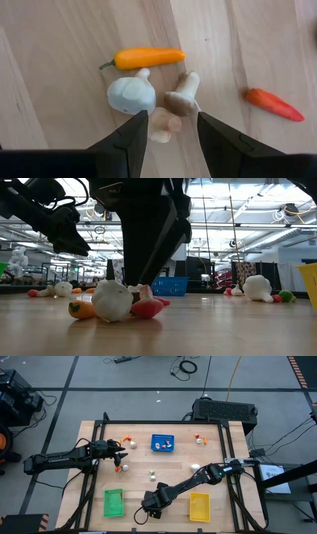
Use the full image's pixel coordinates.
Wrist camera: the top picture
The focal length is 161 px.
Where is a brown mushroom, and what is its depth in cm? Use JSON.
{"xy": [182, 94], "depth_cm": 11.7}
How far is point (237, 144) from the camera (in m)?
0.064
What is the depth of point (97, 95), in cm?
13.9
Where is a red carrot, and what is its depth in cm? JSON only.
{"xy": [273, 105], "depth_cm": 12.5}
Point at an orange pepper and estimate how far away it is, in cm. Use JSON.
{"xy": [144, 57], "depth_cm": 12.4}
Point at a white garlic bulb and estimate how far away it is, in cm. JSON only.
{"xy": [131, 95], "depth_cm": 10.8}
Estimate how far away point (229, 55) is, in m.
0.131
